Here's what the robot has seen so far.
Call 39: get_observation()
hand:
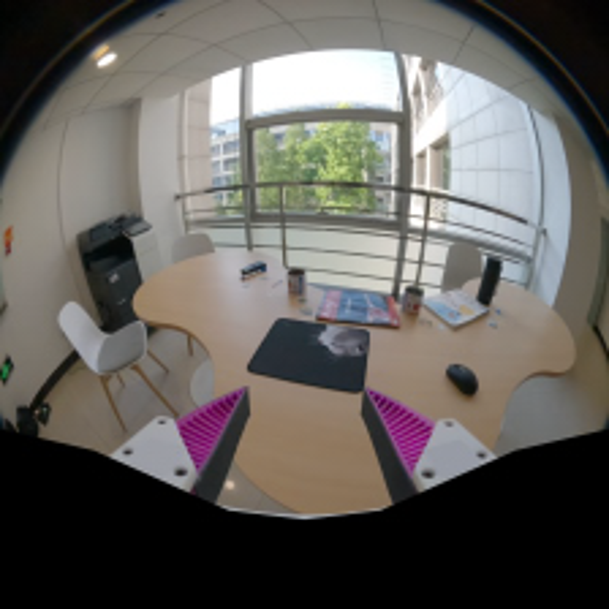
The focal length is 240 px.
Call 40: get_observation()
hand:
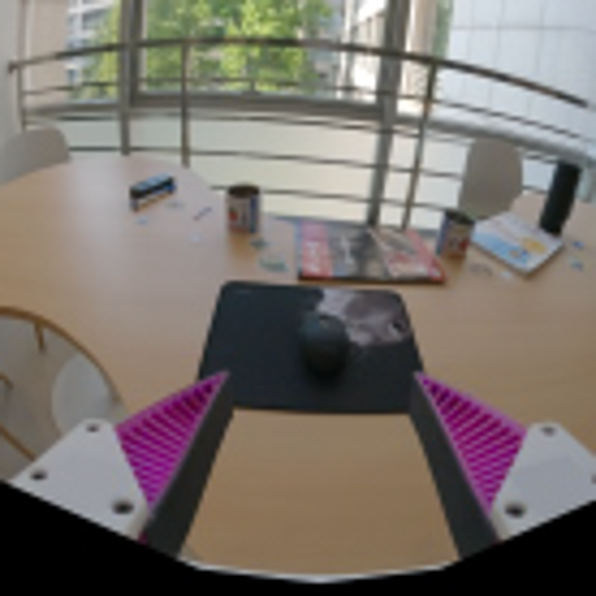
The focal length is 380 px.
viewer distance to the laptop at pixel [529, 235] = 0.834 metres.
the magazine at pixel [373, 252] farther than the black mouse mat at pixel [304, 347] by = 0.244 metres.
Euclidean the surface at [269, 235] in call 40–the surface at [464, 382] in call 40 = 0.476 metres.
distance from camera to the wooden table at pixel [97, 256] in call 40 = 0.659 metres.
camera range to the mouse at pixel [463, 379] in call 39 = 0.475 metres.
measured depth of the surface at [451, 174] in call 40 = 1.948 metres.
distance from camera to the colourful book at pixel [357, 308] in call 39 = 0.826 metres.
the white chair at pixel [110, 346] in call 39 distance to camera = 1.046 metres.
